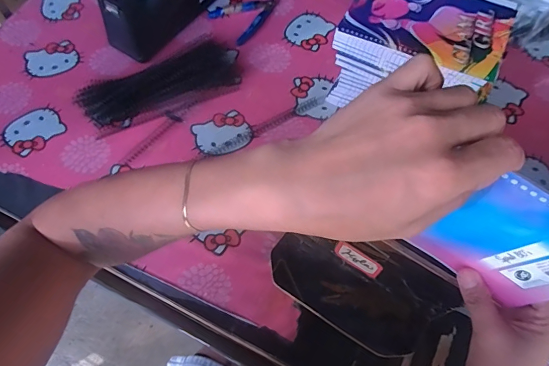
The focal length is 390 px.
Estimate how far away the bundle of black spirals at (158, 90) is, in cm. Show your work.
Edges: (84, 115), (236, 55)
Actual span ≈ 24.3 cm
Span in the image = √((236 - 84)² + (115 - 55)²) = 163 px
Depth = focal length · actual span / span in the image = 390 · 24.3 / 163 = 58.1 cm
